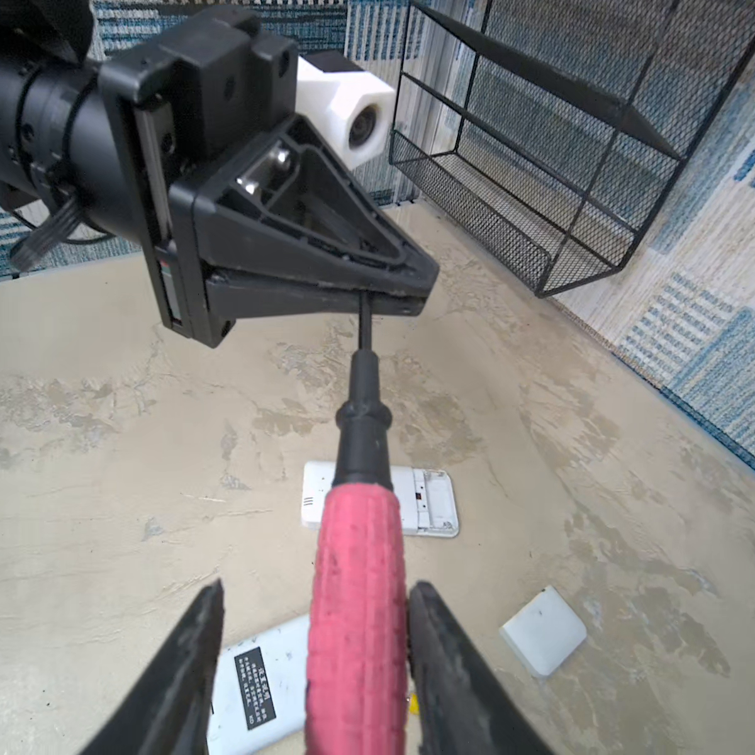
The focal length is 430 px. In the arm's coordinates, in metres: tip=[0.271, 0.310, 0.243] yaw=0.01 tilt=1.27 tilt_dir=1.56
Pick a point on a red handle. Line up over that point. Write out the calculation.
Red handle: at (357, 628)
Where the gripper would land: (312, 615)
Offset right in the picture ≈ 0.007 m
Offset up in the picture ≈ -0.007 m
Picture right, in the arm's axes = (cos(yaw), sin(yaw)) = (cos(0.01), sin(0.01)) = (1.000, 0.010)
Picture up, in the arm's axes = (-sin(yaw), cos(yaw)) = (-0.010, 1.000)
Move = offset right × picture right + offset up × picture up = 0.007 × (1.000, 0.010) + (-0.007) × (-0.010, 1.000) = (0.007, -0.007) m
Goal = tip + move = (0.271, 0.310) + (0.007, -0.007) = (0.278, 0.303) m
Length of the move = √(0.007² + (-0.007)²) = 0.010 m
Lined up to begin with (within 0.02 m)? 0.010 < 0.02, so yes
